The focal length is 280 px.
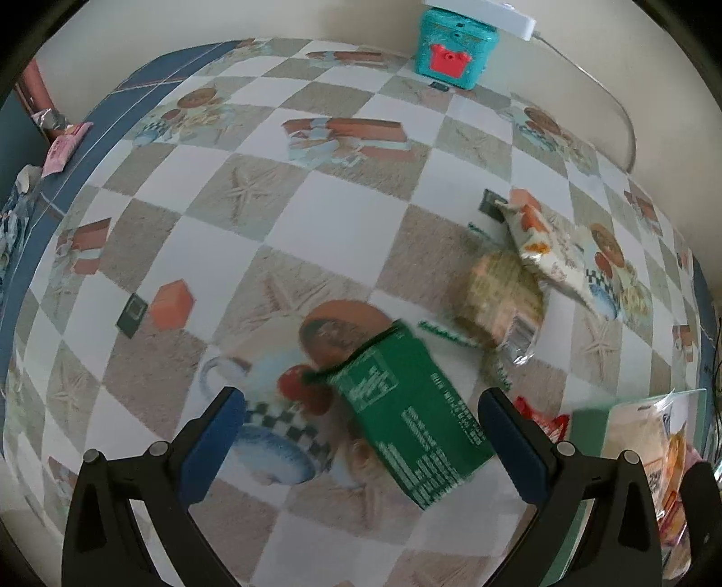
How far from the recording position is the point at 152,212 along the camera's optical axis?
5.74 inches

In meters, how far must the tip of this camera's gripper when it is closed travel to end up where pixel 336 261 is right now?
0.06

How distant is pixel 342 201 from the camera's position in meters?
0.15

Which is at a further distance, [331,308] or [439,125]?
[439,125]

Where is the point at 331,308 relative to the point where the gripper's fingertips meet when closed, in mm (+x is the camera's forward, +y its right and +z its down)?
(6, -13, -36)

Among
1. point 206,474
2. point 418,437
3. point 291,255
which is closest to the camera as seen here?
point 206,474

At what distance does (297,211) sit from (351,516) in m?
0.17

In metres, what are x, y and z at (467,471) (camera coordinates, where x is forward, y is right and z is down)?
(0.092, 0.043, 0.065)

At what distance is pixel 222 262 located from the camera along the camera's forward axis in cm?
13.9

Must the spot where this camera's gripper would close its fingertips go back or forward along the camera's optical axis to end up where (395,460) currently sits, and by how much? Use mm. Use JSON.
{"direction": "back", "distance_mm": 35}

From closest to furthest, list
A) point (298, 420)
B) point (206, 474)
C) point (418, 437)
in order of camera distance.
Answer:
point (206, 474) < point (418, 437) < point (298, 420)

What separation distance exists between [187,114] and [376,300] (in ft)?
0.84

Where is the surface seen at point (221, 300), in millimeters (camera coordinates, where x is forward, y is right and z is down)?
(133, -72, -5)

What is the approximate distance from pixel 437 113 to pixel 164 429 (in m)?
0.30

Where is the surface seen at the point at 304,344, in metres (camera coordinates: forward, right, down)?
(0.130, -0.026, 0.016)

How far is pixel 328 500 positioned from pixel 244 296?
11.0cm

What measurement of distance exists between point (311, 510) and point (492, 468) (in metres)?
0.10

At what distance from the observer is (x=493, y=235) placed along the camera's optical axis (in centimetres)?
15.7

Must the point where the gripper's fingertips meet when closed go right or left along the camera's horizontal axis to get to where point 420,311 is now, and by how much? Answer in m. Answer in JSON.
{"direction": "right", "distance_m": 0.031}

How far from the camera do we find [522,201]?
0.17 meters

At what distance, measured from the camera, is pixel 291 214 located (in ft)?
0.49

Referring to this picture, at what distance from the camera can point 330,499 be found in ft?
0.36

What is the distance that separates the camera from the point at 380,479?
0.11 metres

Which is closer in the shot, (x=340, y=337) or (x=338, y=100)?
(x=340, y=337)

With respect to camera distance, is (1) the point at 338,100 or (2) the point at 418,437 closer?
(2) the point at 418,437

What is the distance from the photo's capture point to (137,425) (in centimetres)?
10.8

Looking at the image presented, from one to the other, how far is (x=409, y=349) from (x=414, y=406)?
0.075 ft
